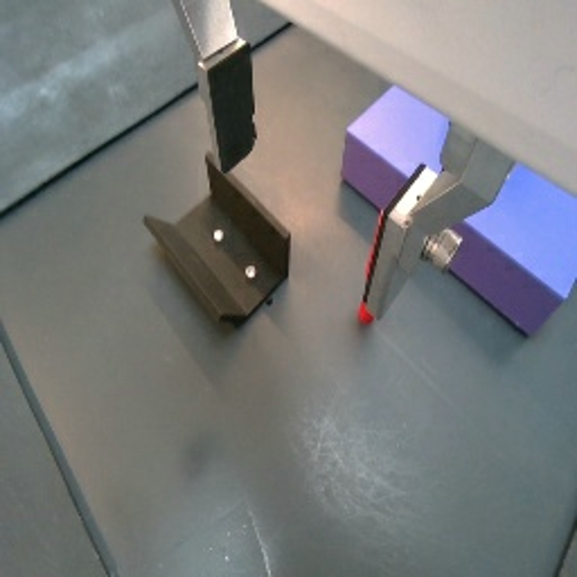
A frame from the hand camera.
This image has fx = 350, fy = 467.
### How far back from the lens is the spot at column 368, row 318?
32.8 centimetres

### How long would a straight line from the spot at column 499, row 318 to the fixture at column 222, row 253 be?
27.4 centimetres

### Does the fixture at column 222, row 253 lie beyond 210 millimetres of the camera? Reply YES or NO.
YES

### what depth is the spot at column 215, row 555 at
25.1 centimetres

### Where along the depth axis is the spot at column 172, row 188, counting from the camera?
40.9 centimetres

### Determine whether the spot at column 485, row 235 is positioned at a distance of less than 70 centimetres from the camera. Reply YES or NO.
YES

